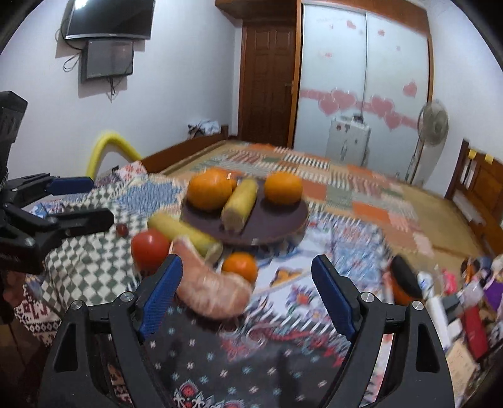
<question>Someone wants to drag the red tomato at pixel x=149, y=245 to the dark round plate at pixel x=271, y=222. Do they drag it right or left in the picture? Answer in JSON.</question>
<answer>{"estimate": "right"}</answer>
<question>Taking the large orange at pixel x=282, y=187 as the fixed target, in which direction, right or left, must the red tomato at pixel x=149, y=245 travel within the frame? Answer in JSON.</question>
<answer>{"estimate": "right"}</answer>
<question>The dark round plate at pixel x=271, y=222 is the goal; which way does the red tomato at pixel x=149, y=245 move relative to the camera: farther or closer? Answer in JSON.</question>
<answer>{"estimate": "farther"}</answer>
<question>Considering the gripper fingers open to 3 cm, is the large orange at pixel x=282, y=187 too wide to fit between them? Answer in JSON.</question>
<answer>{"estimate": true}</answer>
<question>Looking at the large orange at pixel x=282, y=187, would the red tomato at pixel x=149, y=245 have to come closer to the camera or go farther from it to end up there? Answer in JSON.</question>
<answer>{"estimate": "farther"}</answer>
